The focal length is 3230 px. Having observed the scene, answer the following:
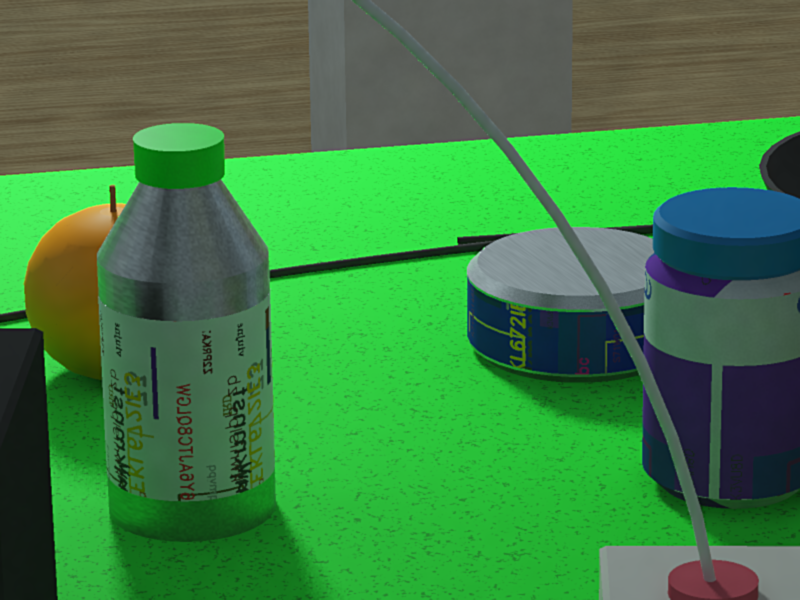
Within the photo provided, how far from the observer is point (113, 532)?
1.094 metres

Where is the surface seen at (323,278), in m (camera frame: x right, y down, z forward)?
(-0.031, -0.009, 1.323)

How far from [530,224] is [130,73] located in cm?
279.7

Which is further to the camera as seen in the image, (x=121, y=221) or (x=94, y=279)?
(x=94, y=279)

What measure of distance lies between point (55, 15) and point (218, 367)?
11.094 feet

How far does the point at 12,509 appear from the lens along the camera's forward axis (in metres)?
0.941

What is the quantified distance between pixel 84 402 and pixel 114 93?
9.451 feet

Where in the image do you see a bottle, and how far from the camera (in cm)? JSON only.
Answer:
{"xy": [186, 348], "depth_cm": 106.1}

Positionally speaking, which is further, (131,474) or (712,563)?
(131,474)

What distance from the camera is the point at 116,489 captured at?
1094 millimetres

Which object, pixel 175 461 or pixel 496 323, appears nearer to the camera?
pixel 175 461

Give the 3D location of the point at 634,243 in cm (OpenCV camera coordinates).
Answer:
(9.1, -2.2, 125.5)

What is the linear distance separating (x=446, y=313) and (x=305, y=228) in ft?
0.390

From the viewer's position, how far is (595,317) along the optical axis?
3.939 ft

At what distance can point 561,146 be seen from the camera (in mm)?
1482

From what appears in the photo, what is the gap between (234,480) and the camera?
1.084 meters

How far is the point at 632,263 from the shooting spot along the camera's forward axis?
123.4cm

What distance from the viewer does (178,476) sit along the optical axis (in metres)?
1.078
